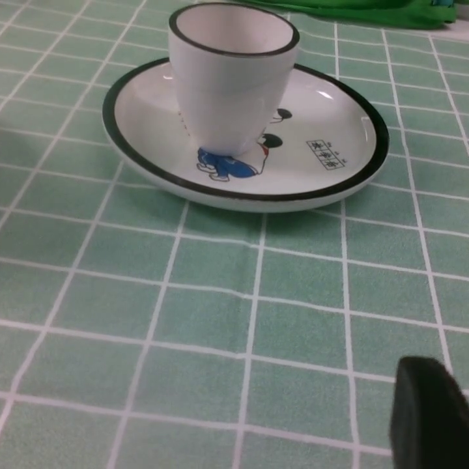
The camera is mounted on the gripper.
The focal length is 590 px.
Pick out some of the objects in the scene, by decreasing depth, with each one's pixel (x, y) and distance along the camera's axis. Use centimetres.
1. white plate with black rim: [324, 142], 42.5 cm
2. white cup: [232, 65], 33.2 cm

